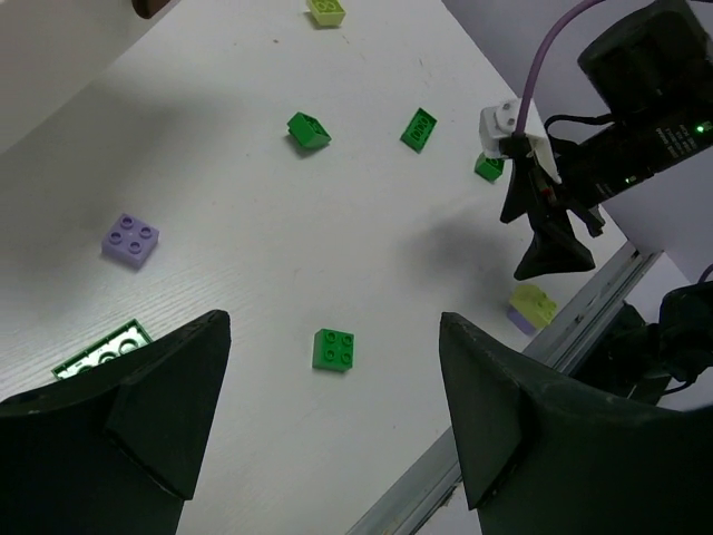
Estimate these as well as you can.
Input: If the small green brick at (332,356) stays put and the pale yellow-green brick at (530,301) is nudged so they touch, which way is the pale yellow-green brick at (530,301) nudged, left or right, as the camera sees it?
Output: Left.
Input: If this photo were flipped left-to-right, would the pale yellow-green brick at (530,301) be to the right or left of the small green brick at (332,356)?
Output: Left.
